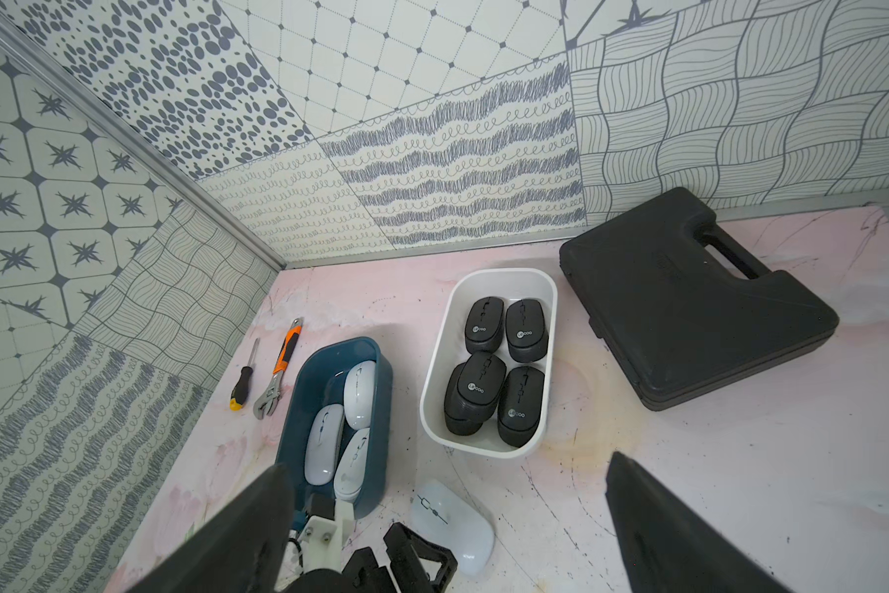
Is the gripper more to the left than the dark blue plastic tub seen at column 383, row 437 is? No
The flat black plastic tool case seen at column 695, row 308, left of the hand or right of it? Right, I think.
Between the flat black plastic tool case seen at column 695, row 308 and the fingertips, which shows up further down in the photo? In the photo, the fingertips appear further down.
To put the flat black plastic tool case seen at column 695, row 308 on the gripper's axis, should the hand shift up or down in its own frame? Go down.
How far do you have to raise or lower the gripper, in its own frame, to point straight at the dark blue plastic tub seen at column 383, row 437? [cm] It's 30.3 cm down.
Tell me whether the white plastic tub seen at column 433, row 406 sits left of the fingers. Yes
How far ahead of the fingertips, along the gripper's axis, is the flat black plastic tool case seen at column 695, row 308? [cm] That'd be 25.8 cm.
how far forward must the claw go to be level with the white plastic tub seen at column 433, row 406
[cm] 27.5 cm in the pointing direction.
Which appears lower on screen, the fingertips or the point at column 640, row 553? The point at column 640, row 553 is lower in the photo.
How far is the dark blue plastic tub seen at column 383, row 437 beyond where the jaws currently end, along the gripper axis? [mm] 277 mm ahead.
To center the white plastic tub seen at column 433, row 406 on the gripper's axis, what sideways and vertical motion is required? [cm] Move the gripper 2.0 cm left and 24.6 cm down.
